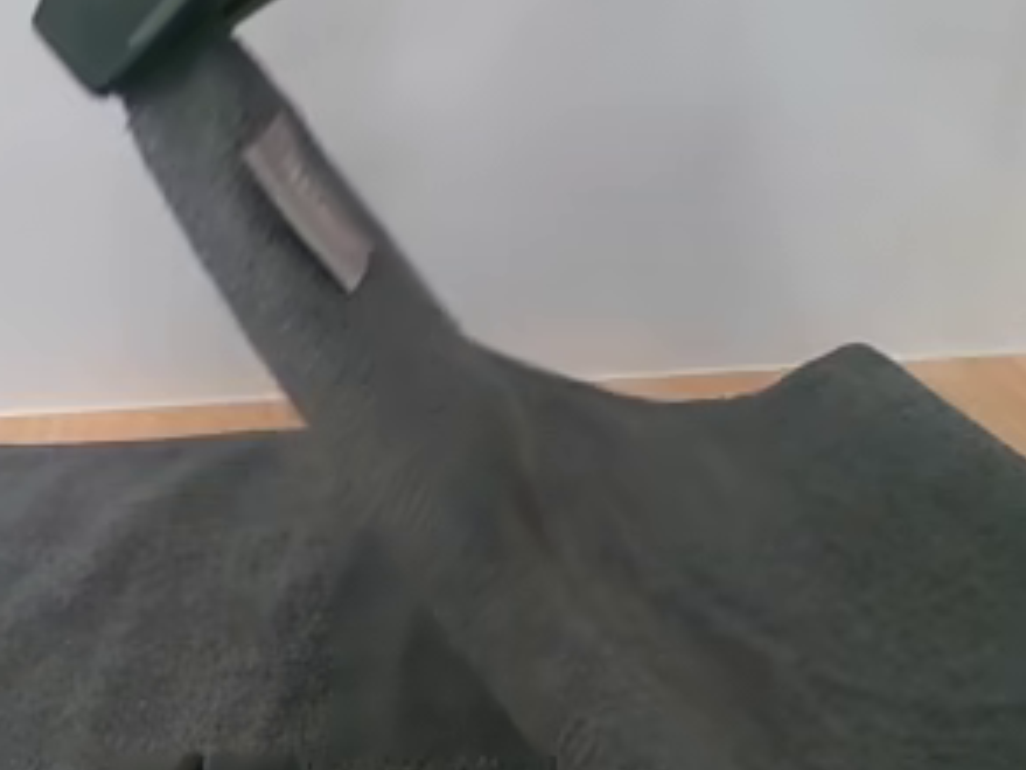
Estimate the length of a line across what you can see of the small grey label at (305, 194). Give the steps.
True span ≈ 3.2 cm
Edges: (261, 133), (364, 274)
Apparent span = sqrt((364 - 261)^2 + (274 - 133)^2) = 175 px
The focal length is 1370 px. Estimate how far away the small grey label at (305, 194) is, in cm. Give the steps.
Distance from the camera = focal length * true span / apparent span = 1370 * 3.2 / 175 = 25.1 cm
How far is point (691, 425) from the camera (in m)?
0.444
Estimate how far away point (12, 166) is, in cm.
45.0
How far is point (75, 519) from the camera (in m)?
0.421
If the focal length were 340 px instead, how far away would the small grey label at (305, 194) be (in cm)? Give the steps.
Distance from the camera = focal length * true span / apparent span = 340 * 3.2 / 175 = 6.2 cm
